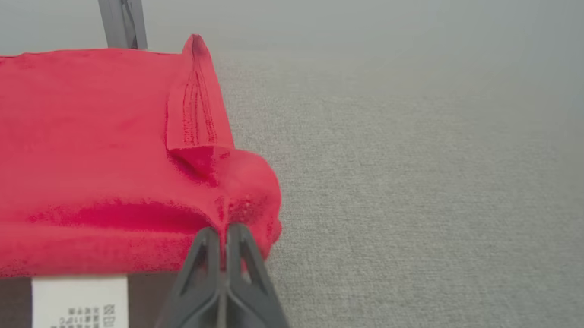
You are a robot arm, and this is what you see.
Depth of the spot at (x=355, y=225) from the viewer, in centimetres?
The spot at (x=355, y=225) sits about 19.7 centimetres away.
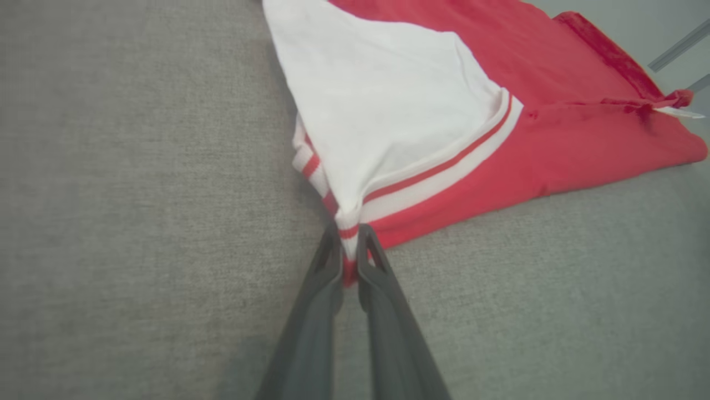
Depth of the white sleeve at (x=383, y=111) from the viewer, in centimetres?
The white sleeve at (x=383, y=111) sits about 13.0 centimetres away.
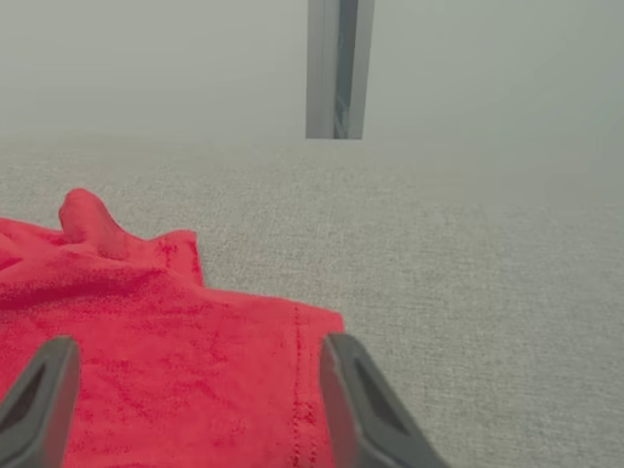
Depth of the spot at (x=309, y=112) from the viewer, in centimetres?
The spot at (x=309, y=112) sits about 76.5 centimetres away.
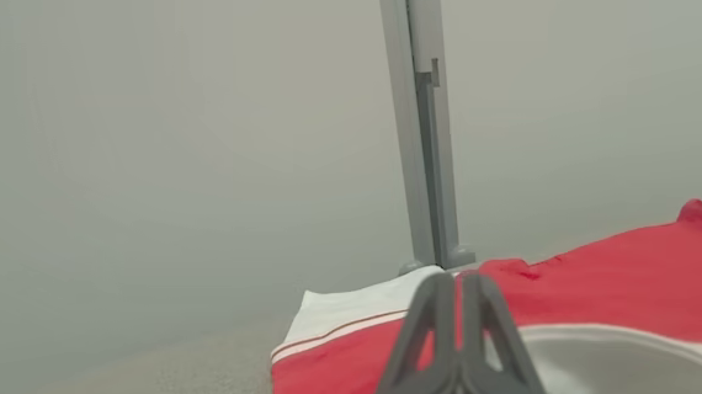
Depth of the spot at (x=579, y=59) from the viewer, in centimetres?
The spot at (x=579, y=59) sits about 78.1 centimetres away.
